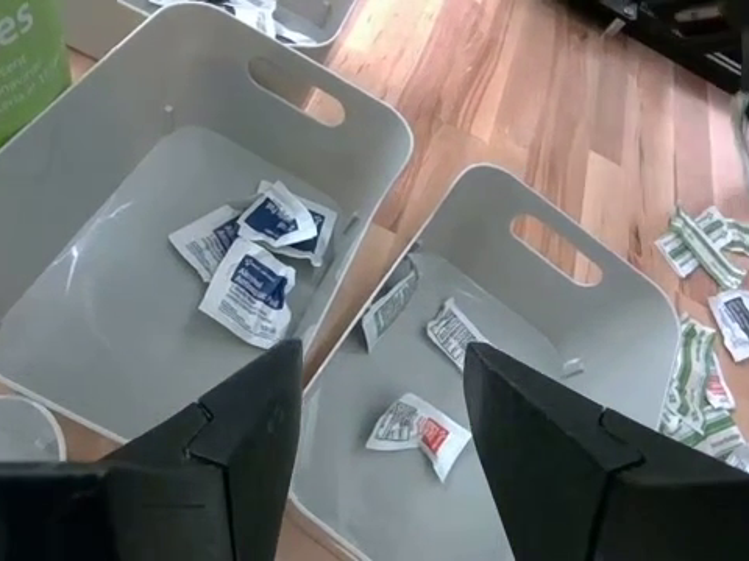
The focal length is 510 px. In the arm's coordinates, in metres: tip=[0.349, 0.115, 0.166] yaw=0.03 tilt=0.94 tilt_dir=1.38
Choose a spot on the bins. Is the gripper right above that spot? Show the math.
Bins: pixel (178, 257)
Going straight down, the gripper lands at: (272, 492)
Error right in the picture ≈ -0.062 m
Error up in the picture ≈ 0.113 m
Picture right, in the arm's axes = (cos(yaw), sin(yaw)) = (cos(0.03), sin(0.03)) = (1.000, 0.030)
Picture up, in the arm's axes = (-sin(yaw), cos(yaw)) = (-0.030, 1.000)
Move = error right × picture right + error up × picture up = -0.062 × (1.000, 0.030) + 0.113 × (-0.030, 1.000) = (-0.065, 0.111) m
New position = tip + move = (0.349, 0.115) + (-0.065, 0.111) = (0.284, 0.226) m
Distance to move = √((-0.065)² + 0.111²) = 0.129 m
Lined up (within 0.02 m)? 0.129 ≥ 0.02, so no
